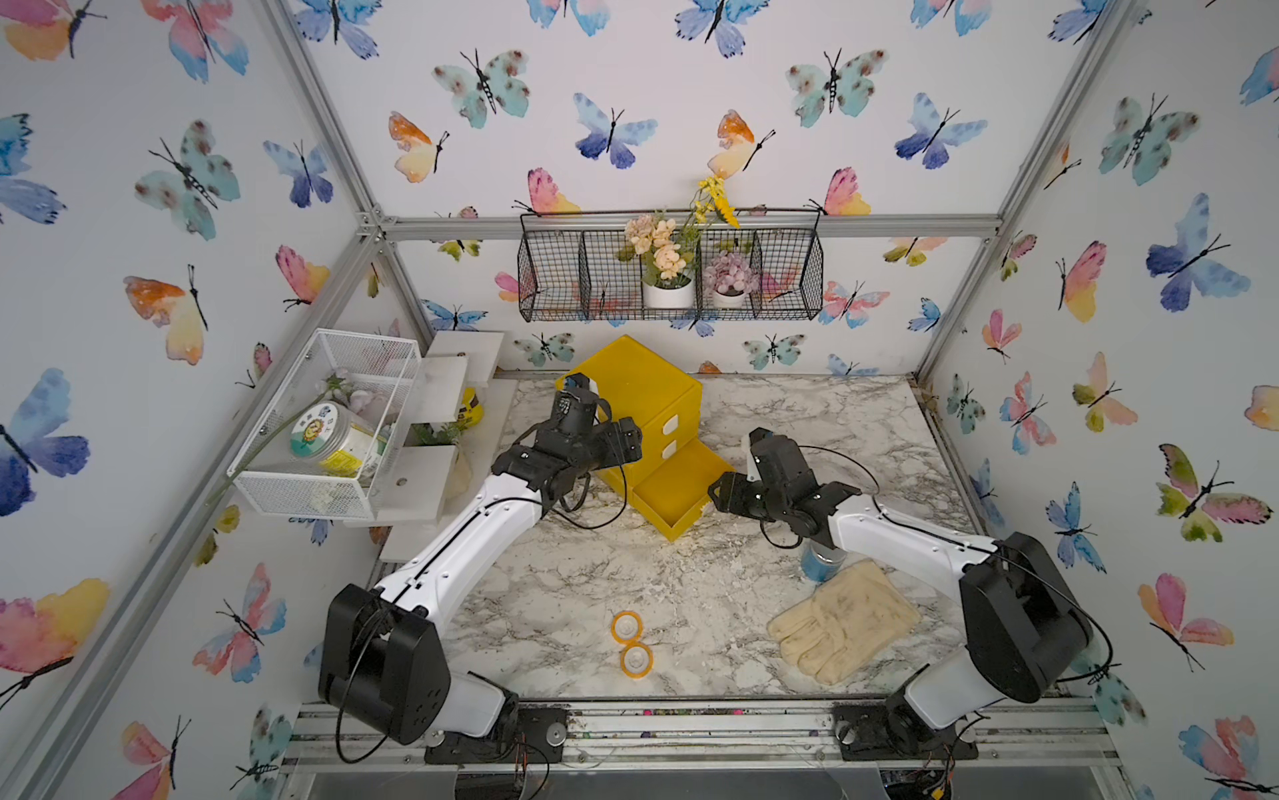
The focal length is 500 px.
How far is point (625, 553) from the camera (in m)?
0.95
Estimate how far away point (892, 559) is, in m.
0.56
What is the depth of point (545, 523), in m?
0.98
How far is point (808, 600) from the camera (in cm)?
88.8
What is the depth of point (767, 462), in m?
0.71
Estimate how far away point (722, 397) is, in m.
1.20
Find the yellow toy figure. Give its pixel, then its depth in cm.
(471, 409), 107.9 cm
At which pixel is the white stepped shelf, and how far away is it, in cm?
(454, 436), 95.8 cm
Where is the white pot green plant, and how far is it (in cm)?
(420, 435), 96.6 cm
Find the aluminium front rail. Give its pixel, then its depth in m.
(771, 731), 0.769 m
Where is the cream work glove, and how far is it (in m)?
(826, 632), 0.847 m
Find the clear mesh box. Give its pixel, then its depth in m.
(362, 389), 0.762 m
